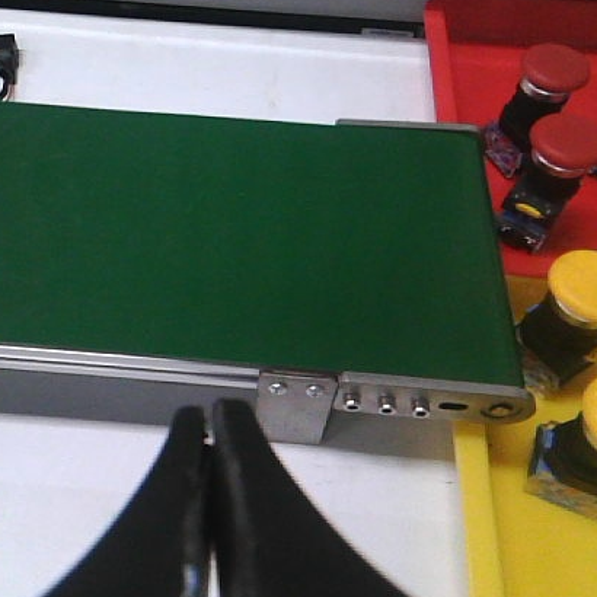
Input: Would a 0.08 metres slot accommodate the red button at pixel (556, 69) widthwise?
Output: yes
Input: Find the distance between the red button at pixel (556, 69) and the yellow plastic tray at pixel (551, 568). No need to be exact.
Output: approx 0.26 metres
